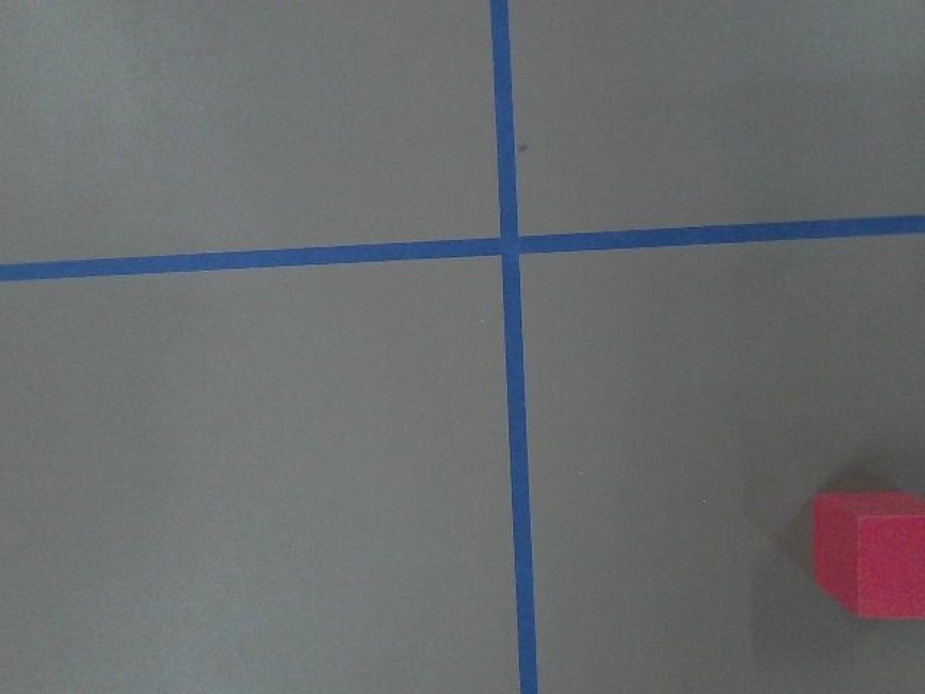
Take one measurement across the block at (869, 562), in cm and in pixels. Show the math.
True span ≈ 6.5 cm
Endpoints: (869, 493), (869, 618)
Apparent span = 618 − 493 = 125 px
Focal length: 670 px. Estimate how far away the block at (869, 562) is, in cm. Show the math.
Depth = focal length × true span ÷ apparent span = 670 × 6.5 ÷ 125 = 34.8 cm
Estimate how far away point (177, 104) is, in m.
0.395
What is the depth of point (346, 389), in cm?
38.9
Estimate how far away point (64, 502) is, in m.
0.401
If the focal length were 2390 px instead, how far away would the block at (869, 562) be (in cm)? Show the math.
Depth = focal length × true span ÷ apparent span = 2390 × 6.5 ÷ 125 = 124.3 cm
